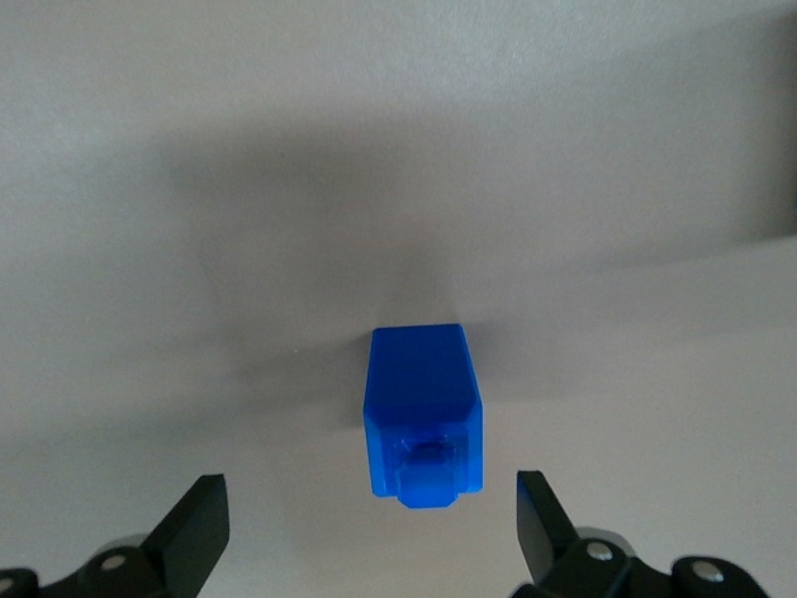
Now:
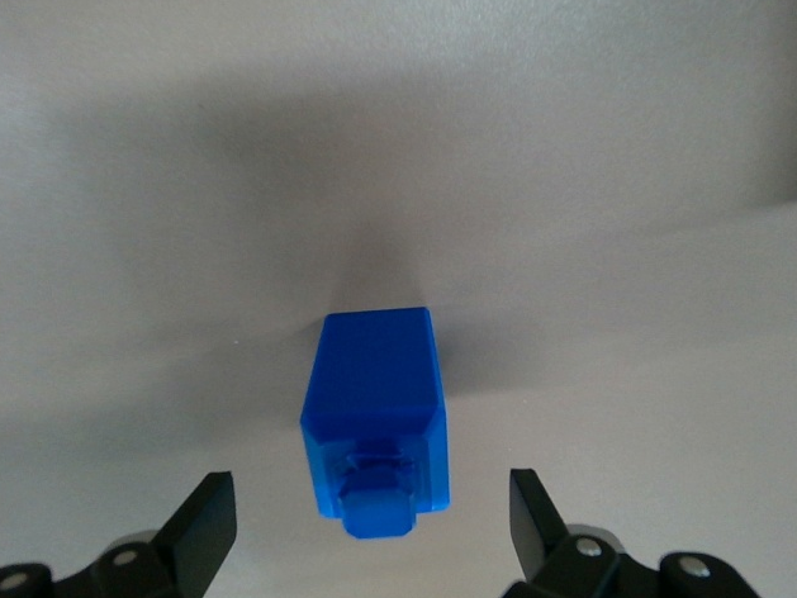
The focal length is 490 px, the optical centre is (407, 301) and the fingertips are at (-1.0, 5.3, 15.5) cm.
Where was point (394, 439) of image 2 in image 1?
[440, 426]
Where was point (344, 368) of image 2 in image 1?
[395, 370]
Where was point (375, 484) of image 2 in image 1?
[427, 461]
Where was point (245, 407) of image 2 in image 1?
[299, 408]
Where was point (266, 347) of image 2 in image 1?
[321, 356]
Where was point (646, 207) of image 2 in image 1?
[648, 241]
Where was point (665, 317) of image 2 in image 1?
[667, 334]
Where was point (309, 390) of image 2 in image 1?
[368, 386]
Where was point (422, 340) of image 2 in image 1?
[459, 349]
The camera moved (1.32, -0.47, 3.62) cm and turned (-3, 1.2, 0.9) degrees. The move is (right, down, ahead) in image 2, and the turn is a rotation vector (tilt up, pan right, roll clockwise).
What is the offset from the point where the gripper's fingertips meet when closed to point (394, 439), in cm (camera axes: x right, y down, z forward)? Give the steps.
In image 1: (440, 426)
Lens distortion: small
Without the rotation = (440, 426) rotated by (3, -1.2, -0.9) degrees = (431, 398)
Parallax in y = 398 - 439 = -41 px
Pixels from centre = 398 - 301 = 97 px
Depth = (focal length * move down - pixels from centre * move ahead) / parallax = (490 * (-0.47) - 97 * 3.62) / (-41) = (-230.3 - 351.14) / (-41) = -581.44 / (-41) = 14.2 cm
Right of the camera = (x - centre x) * depth / focal length = (394 - 407) * 14.2 / 490 = -0.4 cm
Down from the camera = (y - centre y) * depth / focal length = (439 - 301) * 14.2 / 490 = 4.0 cm
Offset = (right, down, depth) - fingertips = (-0.4, 4.0, 14.2) - (-1.0, 5.3, 15.5) = (0.6, -1.3, -1.3) cm
Would the fingertips close on that exact spot? maybe
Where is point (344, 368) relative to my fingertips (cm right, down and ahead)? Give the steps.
In image 1: (395, 370)
Lens distortion: small
Without the rotation = (395, 370) rotated by (3, -1.2, -0.9) degrees = (386, 344)
Parallax in x = 386 - 344 = 42 px
Pixels from centre = 386 - 407 = -21 px
Depth = (focal length * move right - pixels from centre * move ahead) / parallax = (490 * 1.32 - (-21) * 3.62) / 42 = (646.8 - (-76.02)) / 42 = 722.82 / 42 = 17.2 cm
Right of the camera = (x - centre x) * depth / focal length = (344 - 407) * 17.2 / 490 = -2.2 cm
Down from the camera = (y - centre y) * depth / focal length = (368 - 301) * 17.2 / 490 = 2.4 cm
Offset = (right, down, depth) - fingertips = (-2.2, 2.4, 17.2) - (-1.0, 5.3, 15.5) = (-1.2, -2.9, 1.7) cm
Would the fingertips close on that exact spot? no
